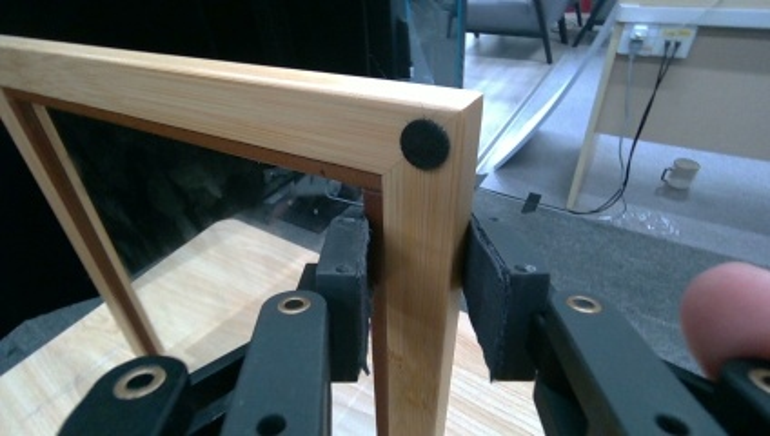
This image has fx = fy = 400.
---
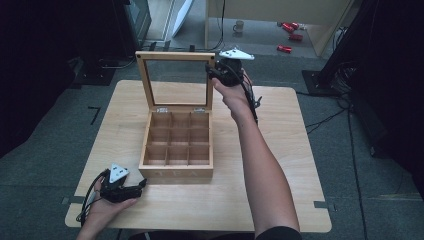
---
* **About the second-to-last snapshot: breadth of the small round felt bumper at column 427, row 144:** 1.0 cm
